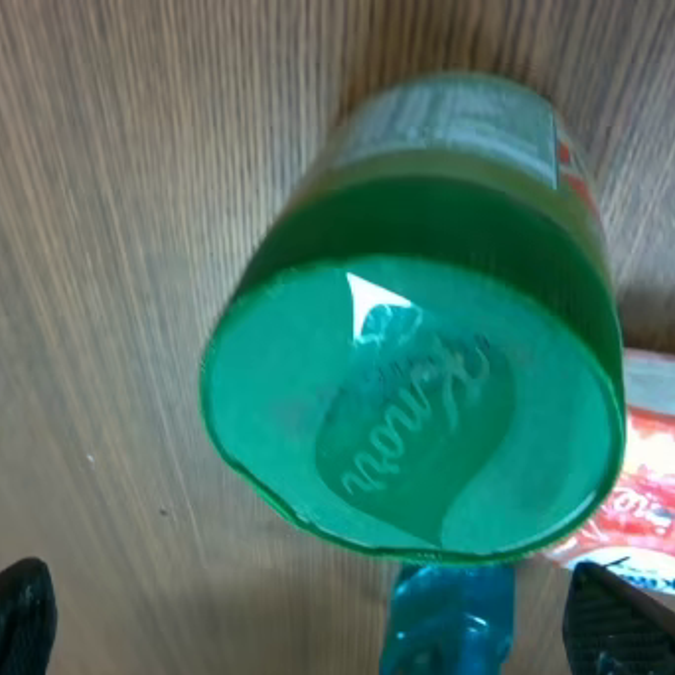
I'm teleoperating. How do I nudge the gripper in its own frame to get to the container at (415,362)? Answer: Looks like 15 mm to the right, 34 mm up and 8 mm forward.
